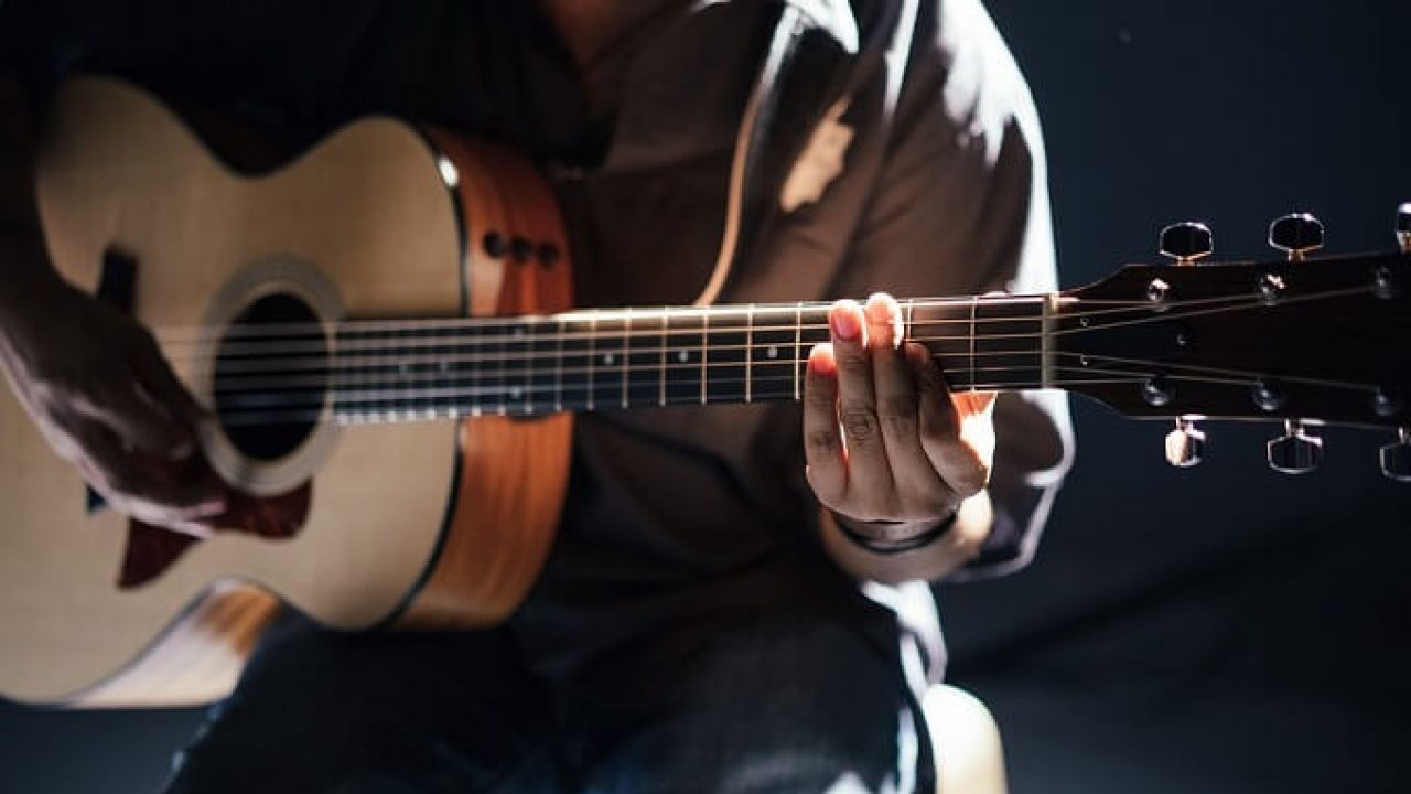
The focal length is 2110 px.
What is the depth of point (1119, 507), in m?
1.617
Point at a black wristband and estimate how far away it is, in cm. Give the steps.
Location: (900, 543)
Edges: (842, 536), (950, 530)
Span in the image = √((950 - 842)² + (536 - 530)²) = 108 px
Real span ≈ 6.7 cm
Distance = focal length × real span / span in the image = 2110 × 6.7 / 108 = 130.9 cm
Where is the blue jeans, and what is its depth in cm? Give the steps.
Location: (562, 725)
Edges: (201, 730), (917, 714)
Span in the image = √((917 - 201)² + (730 - 714)²) = 716 px
Real span ≈ 45.2 cm
Distance = focal length × real span / span in the image = 2110 × 45.2 / 716 = 133.2 cm
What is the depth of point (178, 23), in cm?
159.2
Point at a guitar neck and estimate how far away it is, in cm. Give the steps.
Location: (649, 357)
Edges: (327, 375), (1044, 335)
Span in the image = √((1044 - 327)² + (375 - 335)²) = 718 px
Real span ≈ 43.4 cm
Distance = focal length × real span / span in the image = 2110 × 43.4 / 718 = 127.5 cm
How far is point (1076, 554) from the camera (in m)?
1.645
